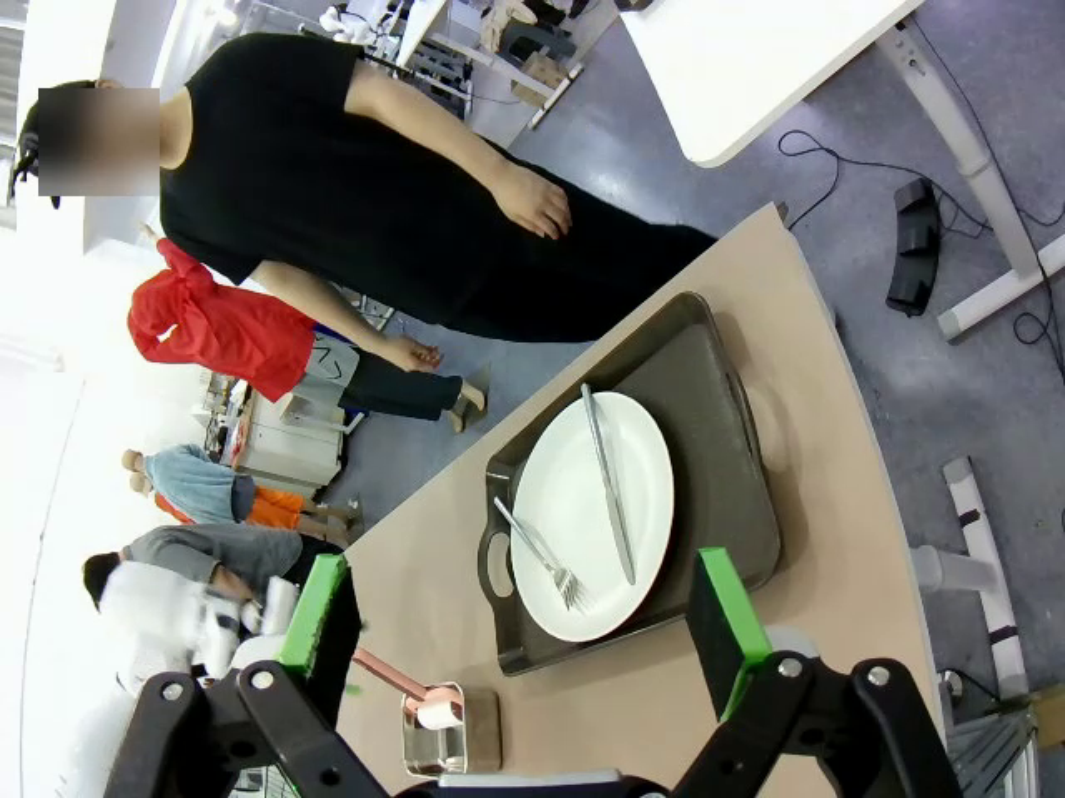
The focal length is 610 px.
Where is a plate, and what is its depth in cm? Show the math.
Location: (559, 499)
Edges: (585, 640), (600, 393)
Apparent size = √((600 - 585)² + (640 - 393)²) = 247 px
True size ≈ 25.5 cm
Depth = focal length · true size / apparent size = 610 · 25.5 / 247 = 63.0 cm
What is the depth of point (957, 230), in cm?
111.9
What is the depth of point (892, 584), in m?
0.352
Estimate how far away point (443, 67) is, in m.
4.053
